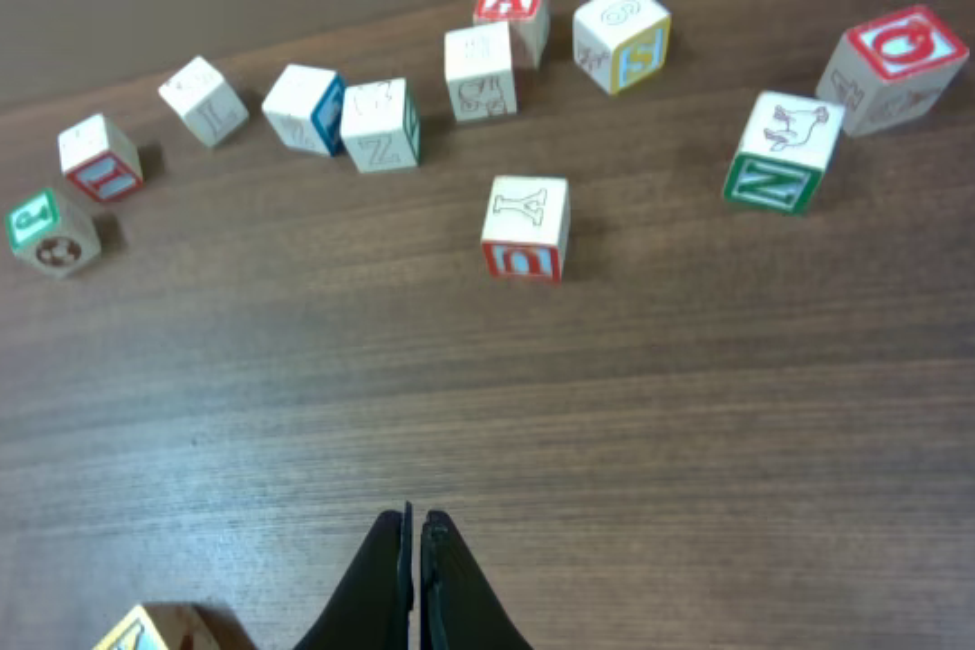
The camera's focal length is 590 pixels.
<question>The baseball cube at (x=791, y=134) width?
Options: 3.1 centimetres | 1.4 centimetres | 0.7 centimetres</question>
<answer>3.1 centimetres</answer>
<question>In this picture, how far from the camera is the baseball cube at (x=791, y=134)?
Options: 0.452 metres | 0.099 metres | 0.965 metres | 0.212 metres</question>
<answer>0.212 metres</answer>
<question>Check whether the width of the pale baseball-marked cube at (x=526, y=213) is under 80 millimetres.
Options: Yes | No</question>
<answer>Yes</answer>
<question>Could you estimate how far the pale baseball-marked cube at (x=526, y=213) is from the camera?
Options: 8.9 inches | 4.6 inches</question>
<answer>8.9 inches</answer>
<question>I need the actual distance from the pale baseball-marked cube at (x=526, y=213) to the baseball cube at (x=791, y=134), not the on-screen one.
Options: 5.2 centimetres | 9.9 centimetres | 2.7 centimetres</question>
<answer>9.9 centimetres</answer>
